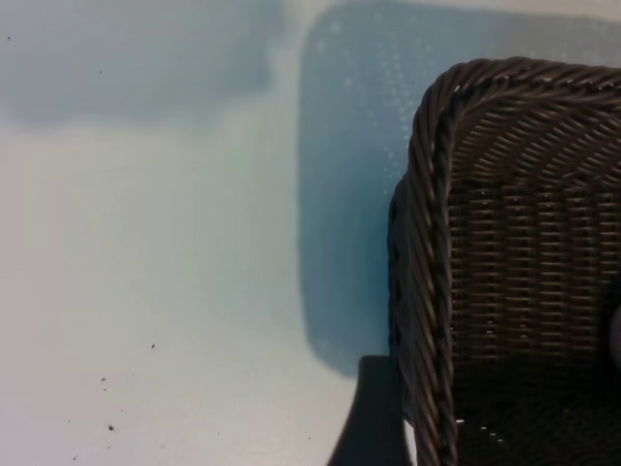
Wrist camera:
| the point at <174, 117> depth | 11.9 inches |
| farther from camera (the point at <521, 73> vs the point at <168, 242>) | the point at <168, 242> |
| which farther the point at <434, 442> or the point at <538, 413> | the point at <538, 413> |
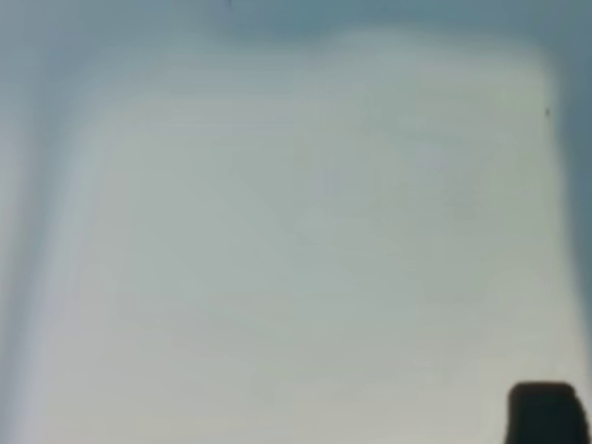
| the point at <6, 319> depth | 10.4 inches |
